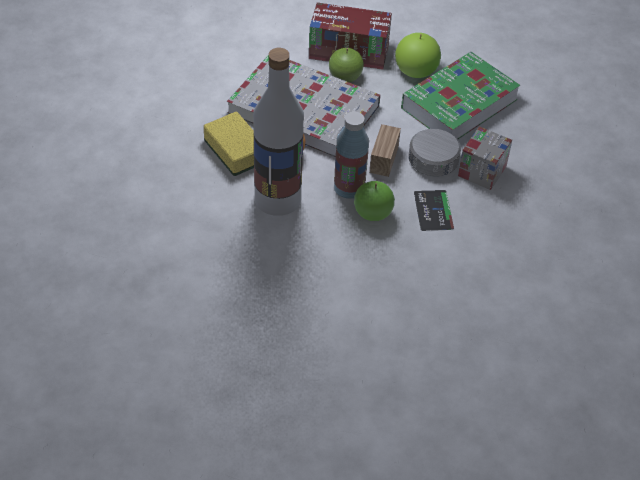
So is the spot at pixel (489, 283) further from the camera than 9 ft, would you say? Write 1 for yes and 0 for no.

0

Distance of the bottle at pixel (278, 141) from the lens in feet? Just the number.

5.6

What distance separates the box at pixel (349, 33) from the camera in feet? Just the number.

6.7

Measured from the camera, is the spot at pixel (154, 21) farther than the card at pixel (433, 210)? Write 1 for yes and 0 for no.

1

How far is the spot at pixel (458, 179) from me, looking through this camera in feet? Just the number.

6.3

